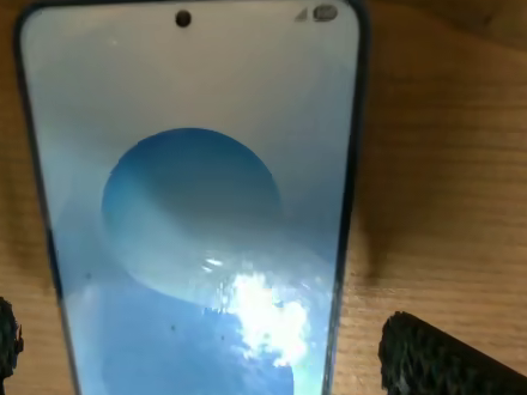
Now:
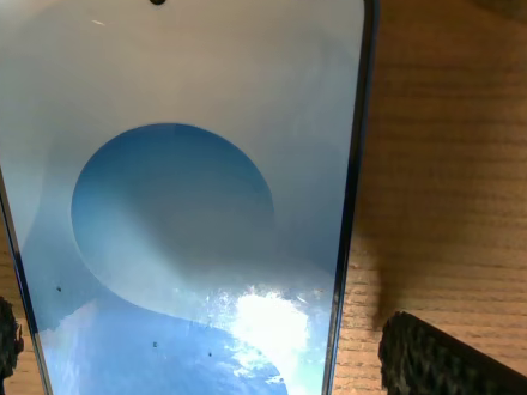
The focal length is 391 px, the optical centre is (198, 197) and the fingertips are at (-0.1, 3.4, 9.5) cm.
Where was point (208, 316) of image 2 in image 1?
[221, 301]
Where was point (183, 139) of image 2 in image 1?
[204, 141]
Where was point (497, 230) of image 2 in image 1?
[483, 226]
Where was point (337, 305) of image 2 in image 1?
[337, 294]
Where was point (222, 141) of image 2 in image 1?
[237, 144]
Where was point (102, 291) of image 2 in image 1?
[125, 276]
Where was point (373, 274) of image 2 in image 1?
[370, 266]
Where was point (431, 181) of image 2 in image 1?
[423, 181]
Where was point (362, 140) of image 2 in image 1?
[358, 145]
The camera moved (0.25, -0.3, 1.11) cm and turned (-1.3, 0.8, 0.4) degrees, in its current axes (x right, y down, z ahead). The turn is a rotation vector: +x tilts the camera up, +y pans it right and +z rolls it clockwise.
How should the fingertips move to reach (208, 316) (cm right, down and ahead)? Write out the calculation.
Match in image 1: (221, 301)
Lens distortion: small
Without the rotation = (221, 301) rotated by (1.3, -0.8, -0.4) degrees = (216, 291)
Parallax in y = 291 - 316 = -25 px
Pixels from centre = 291 - 197 = 94 px
Depth = (focal length × move down - pixels from centre × move ahead) / parallax = (391 × (-0.3) - 94 × 1.11) / (-25) = (-117.3 - 104.34) / (-25) = -221.64 / (-25) = 8.9 cm
Right of the camera = (x - centre x) × depth / focal length = (208 - 198) × 8.9 / 391 = 0.2 cm
Down from the camera = (y - centre y) × depth / focal length = (316 - 197) × 8.9 / 391 = 2.7 cm
From the fingertips = (right, down, depth) - fingertips = (0.2, 2.7, 8.9) - (-0.1, 3.4, 9.5) = (0.3, -0.7, -0.6) cm
Is that point where the fingertips would close? yes
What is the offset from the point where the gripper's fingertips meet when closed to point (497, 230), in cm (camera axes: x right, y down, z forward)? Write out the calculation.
Match in image 1: (483, 226)
Lens distortion: small
Without the rotation = (483, 226) rotated by (1.3, -0.8, -0.4) degrees = (475, 215)
Parallax in x = 475 - 497 = -22 px
Pixels from centre = 475 - 198 = 277 px
Depth = (focal length × move right - pixels from centre × move ahead) / parallax = (391 × 0.25 - 277 × 1.11) / (-22) = (97.75 - 307.47) / (-22) = -209.72 / (-22) = 9.5 cm
Right of the camera = (x - centre x) × depth / focal length = (497 - 198) × 9.5 / 391 = 7.3 cm
Down from the camera = (y - centre y) × depth / focal length = (230 - 197) × 9.5 / 391 = 0.8 cm
From the fingertips = (right, down, depth) - fingertips = (7.3, 0.8, 9.5) - (-0.1, 3.4, 9.5) = (7.4, -2.6, 0.0) cm
Is that point where the fingertips would close? no
